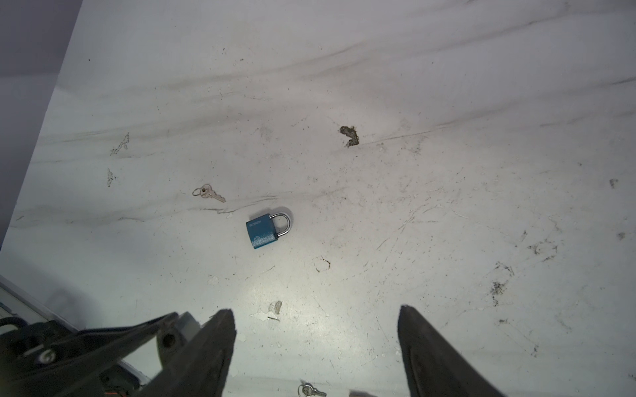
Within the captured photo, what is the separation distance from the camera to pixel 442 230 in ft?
0.92

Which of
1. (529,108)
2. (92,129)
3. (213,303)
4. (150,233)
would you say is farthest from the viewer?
(92,129)

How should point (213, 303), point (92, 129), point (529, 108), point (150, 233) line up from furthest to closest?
1. point (92, 129)
2. point (150, 233)
3. point (213, 303)
4. point (529, 108)

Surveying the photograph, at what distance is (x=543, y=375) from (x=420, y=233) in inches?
7.85

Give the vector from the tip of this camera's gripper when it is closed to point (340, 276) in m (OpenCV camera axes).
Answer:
(0.036, 0.055, 0.206)

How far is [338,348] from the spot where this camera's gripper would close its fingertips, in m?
0.25

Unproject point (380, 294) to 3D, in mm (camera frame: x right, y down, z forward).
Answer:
(86, 125, 291)

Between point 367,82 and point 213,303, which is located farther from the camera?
point 213,303

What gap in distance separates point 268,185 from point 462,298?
0.29 meters

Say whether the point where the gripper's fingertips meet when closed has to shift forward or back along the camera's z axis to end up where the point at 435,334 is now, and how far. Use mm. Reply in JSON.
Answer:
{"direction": "back", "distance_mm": 19}

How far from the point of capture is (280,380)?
309 mm

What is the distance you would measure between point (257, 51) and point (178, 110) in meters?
0.15

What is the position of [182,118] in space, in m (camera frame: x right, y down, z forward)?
(-0.207, -0.109, 0.351)

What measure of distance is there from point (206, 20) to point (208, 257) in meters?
0.34

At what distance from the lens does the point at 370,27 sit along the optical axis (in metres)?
0.30

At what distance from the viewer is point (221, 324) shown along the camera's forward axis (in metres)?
0.08

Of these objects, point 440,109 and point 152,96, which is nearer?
point 440,109

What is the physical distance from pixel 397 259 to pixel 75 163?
545mm

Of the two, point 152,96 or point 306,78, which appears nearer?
point 306,78

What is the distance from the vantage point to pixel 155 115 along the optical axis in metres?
0.36

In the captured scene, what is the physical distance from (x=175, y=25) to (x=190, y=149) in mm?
192

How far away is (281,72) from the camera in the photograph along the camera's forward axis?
325mm

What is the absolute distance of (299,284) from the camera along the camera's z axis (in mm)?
309

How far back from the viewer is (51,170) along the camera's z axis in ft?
1.29

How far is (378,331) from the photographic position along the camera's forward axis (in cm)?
29.0

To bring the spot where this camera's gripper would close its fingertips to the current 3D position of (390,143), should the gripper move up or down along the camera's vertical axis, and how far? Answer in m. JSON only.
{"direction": "up", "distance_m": 0.111}

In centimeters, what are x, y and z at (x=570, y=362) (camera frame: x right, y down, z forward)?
(29.3, 18.3, 25.4)
